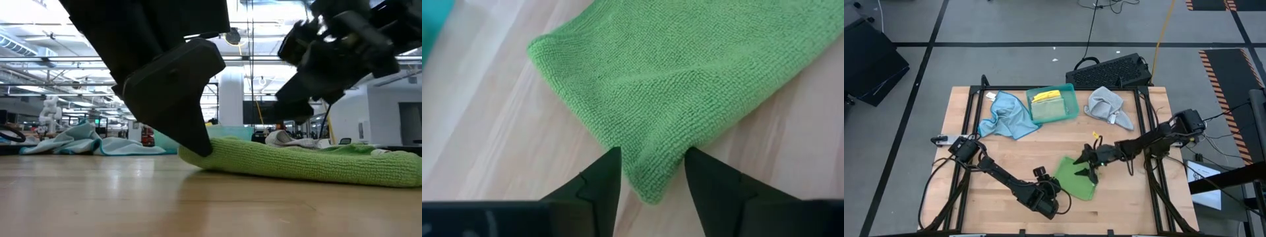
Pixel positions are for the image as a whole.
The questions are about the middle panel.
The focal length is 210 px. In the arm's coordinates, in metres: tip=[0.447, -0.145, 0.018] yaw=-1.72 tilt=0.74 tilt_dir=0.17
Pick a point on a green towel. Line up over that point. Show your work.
Green towel: at (686, 85)
Spot straight below the gripper: (654, 157)
Gap right in the image ≈ 0.019 m
Gap up in the image ≈ 0.040 m
Image right, in the arm's axes = (cos(yaw), sin(yaw)) = (cos(-1.72), sin(-1.72)) = (-0.149, -0.989)
Image up, in the arm's axes = (-sin(yaw), cos(yaw)) = (0.989, -0.149)
Move = gap right × image right + gap up × image up = 0.019 × (-0.149, -0.989) + 0.040 × (0.989, -0.149) = (0.037, -0.025) m
New position = tip + move = (0.447, -0.145) + (0.037, -0.025) = (0.484, -0.170) m
Length of the move = √(0.037² + (-0.025)²) = 0.045 m
Lined up before moving (within 0.02 m)? 0.045 ≥ 0.02, so no
